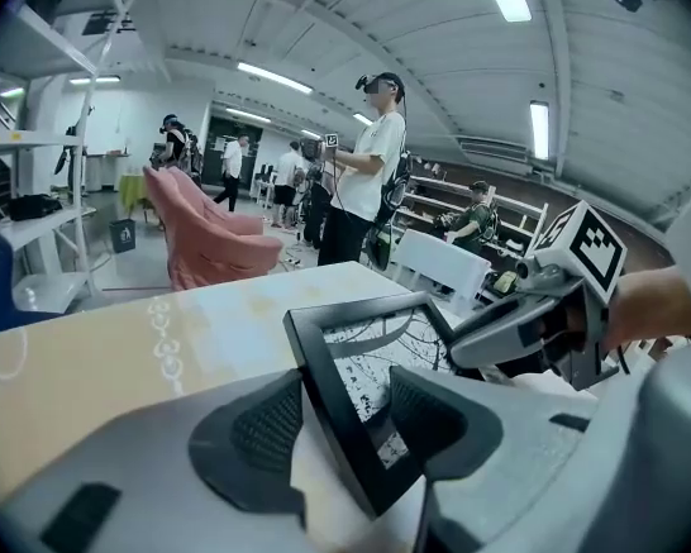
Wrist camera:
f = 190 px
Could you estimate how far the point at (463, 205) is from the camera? 368 cm
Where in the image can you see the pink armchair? (214, 233)
